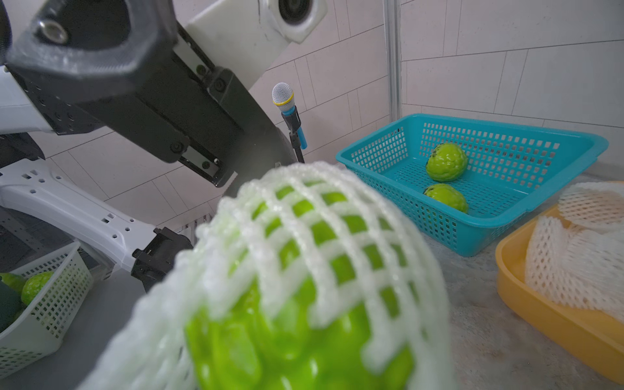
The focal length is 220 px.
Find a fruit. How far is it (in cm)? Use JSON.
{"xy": [447, 163], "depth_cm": 45.8}
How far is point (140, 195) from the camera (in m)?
0.64
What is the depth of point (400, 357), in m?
0.06
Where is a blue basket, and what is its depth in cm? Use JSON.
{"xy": [525, 160], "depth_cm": 39.6}
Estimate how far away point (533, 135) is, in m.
0.38
